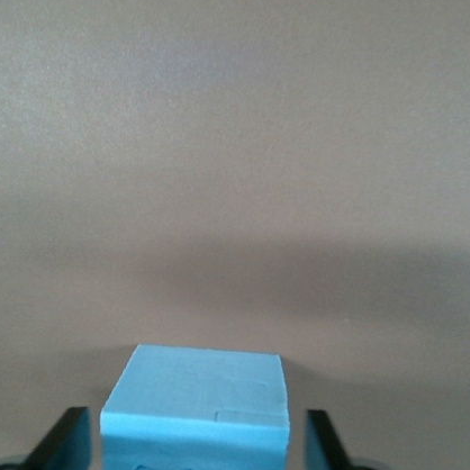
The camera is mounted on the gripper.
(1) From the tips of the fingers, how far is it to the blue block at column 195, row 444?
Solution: approx. 0.031 meters
